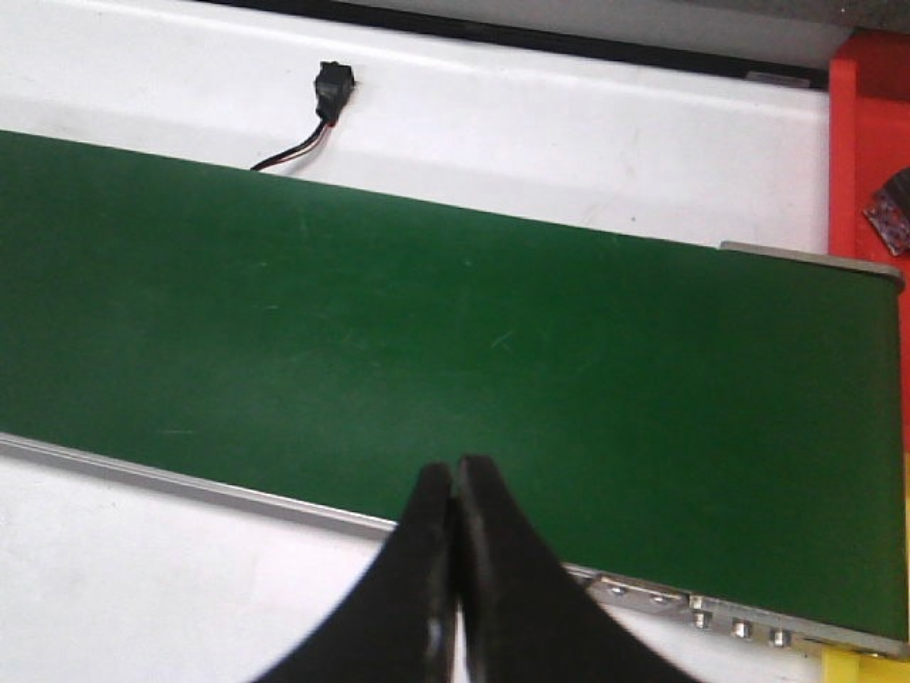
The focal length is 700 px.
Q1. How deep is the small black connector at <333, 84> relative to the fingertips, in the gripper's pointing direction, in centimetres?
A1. 36.7 cm

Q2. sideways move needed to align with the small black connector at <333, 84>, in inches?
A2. left 3.1 in

